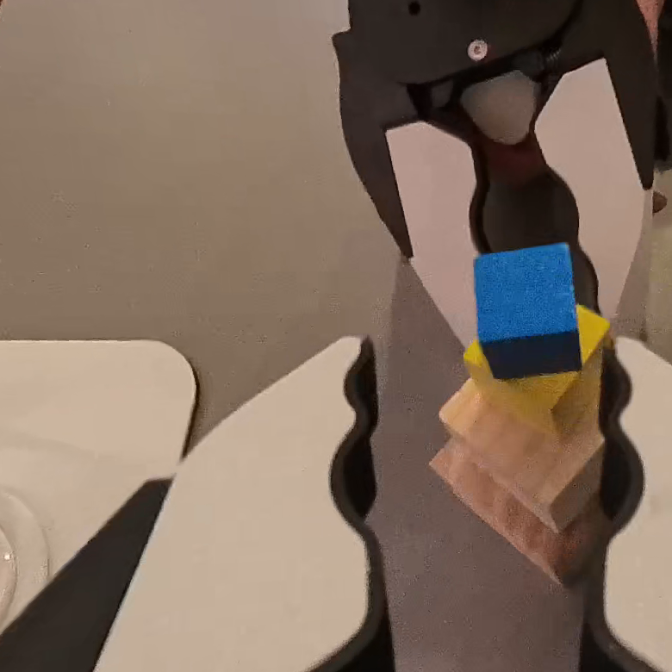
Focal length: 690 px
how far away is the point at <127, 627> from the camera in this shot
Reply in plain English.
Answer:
76 mm or so.
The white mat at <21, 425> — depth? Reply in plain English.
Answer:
341 mm, roughly.
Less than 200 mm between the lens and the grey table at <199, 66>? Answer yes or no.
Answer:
no
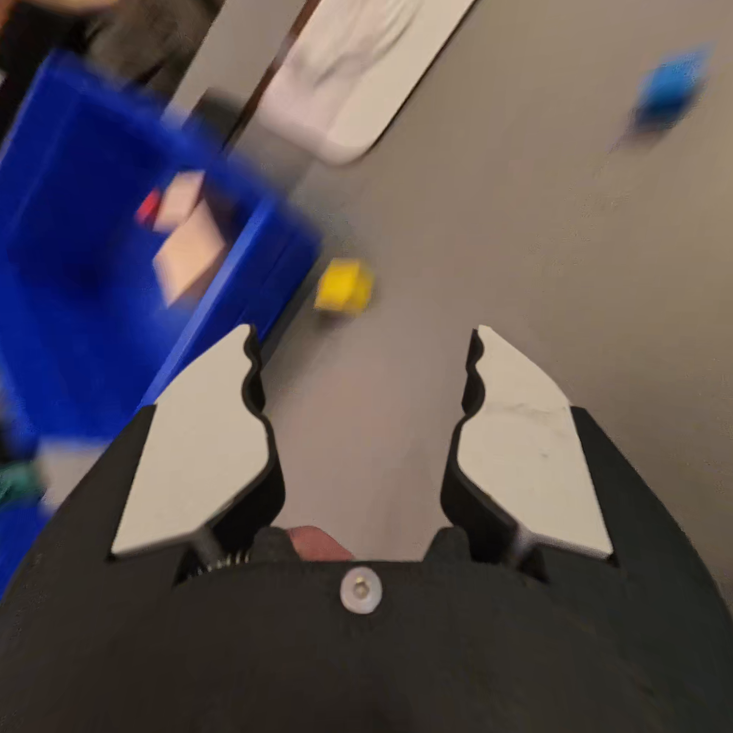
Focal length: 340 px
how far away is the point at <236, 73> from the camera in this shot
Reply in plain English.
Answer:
376 mm or so.
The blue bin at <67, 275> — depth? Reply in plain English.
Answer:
387 mm, roughly.
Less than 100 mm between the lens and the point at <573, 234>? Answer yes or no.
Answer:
no
